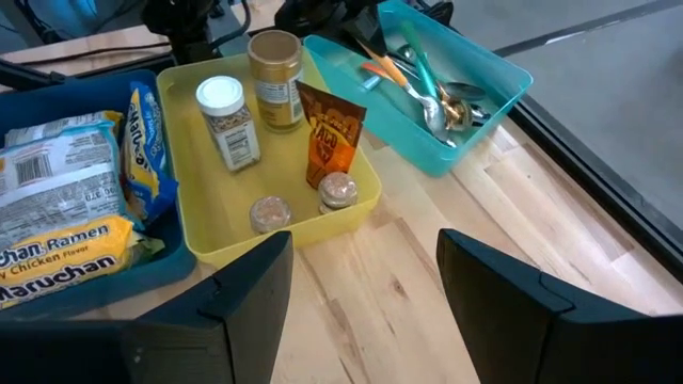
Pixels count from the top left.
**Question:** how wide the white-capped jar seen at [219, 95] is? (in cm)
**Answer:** I'd estimate 4.4 cm.

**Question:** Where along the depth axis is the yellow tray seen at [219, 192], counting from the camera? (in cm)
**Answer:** Approximately 40.1 cm.

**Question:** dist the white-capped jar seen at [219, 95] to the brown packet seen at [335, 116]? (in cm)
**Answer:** They're about 11.4 cm apart.

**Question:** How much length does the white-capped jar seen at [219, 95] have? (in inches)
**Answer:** 4.2 in.

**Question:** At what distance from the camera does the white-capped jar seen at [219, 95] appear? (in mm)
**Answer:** The depth is 334 mm.

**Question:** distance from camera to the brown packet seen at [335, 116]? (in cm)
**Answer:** About 33.3 cm.

